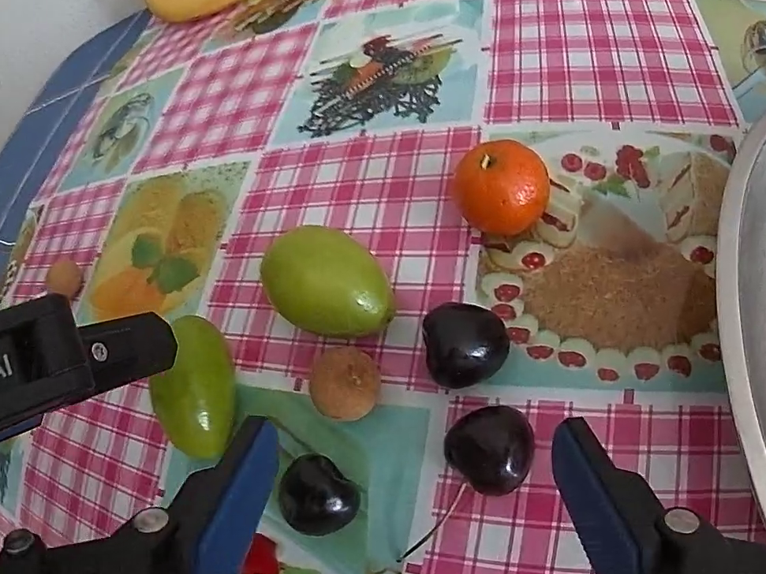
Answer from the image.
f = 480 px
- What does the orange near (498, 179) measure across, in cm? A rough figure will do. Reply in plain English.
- Looks like 3 cm.
